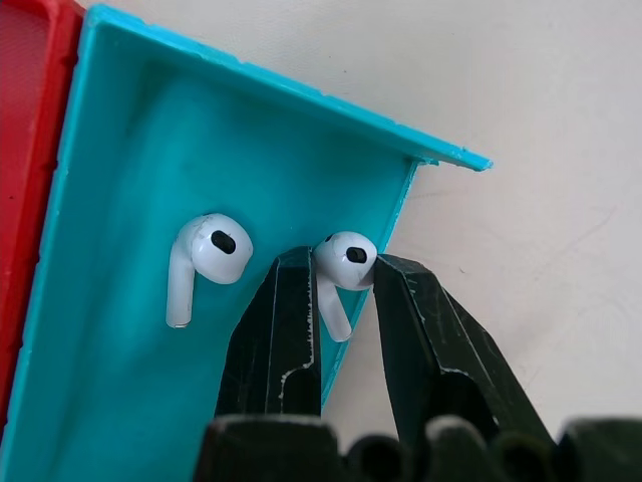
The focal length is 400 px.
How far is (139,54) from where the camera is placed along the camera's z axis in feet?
0.242

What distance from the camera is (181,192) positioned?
95 mm

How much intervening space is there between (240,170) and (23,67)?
4.8 cm

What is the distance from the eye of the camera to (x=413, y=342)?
0.225 ft

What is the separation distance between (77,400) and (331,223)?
82 mm

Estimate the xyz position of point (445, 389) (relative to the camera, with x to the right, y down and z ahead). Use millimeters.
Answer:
(21, 24, 63)

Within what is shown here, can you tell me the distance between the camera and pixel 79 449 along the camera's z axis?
109 millimetres

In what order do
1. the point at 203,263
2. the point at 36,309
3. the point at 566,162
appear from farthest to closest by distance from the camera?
the point at 566,162, the point at 203,263, the point at 36,309

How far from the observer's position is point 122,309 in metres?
0.099

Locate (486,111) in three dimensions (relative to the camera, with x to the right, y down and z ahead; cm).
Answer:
(4.7, -3.5, 10.9)

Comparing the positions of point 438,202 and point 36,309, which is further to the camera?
point 438,202

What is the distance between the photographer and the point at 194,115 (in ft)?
0.299

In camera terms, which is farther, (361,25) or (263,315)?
(361,25)

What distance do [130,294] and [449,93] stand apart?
0.321 ft

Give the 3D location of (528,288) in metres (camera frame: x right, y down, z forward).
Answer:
(0.069, 0.016, 0.128)

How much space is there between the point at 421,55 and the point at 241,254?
6.8 cm

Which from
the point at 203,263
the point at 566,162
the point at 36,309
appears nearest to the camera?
the point at 36,309

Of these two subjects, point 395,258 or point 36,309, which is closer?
point 36,309

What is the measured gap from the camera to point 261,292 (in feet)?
0.255

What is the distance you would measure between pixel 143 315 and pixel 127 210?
0.028m

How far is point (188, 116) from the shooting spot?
0.091 m

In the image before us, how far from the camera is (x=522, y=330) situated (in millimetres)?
132
